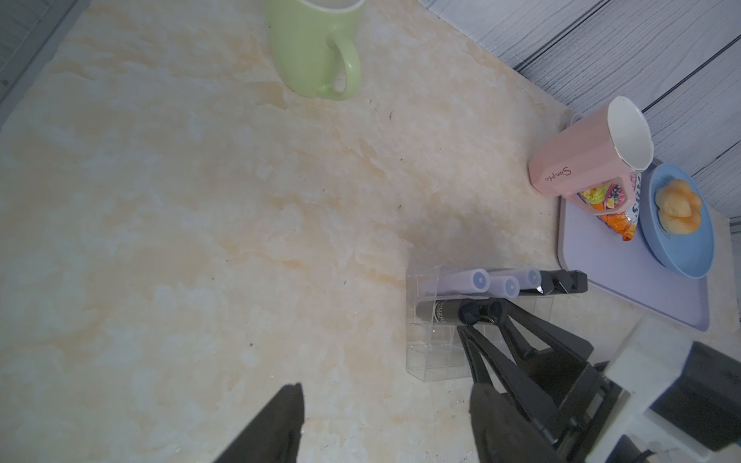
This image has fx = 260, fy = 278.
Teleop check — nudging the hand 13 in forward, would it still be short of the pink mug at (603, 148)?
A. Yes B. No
B.

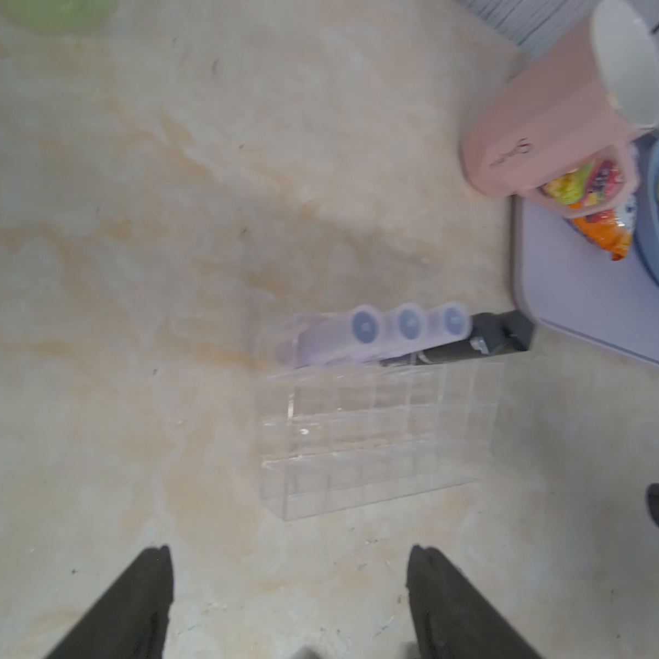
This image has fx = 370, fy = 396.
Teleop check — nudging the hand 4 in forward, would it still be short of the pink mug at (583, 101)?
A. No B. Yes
B.

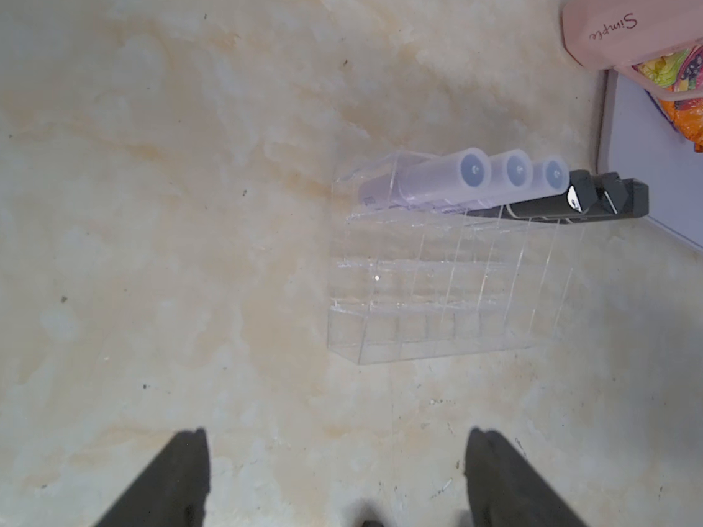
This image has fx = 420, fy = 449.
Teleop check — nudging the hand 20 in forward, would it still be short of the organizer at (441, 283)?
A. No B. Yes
A.

